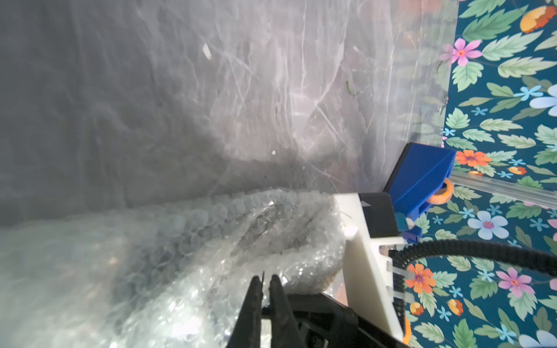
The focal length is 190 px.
> What move do the gripper fingers need, in their own frame, to reach the bubble wrap at (x=138, y=277), in meters? Return JSON. Use signs: + is right and down and forward.
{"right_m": -0.064, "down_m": -0.006, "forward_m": -0.001}
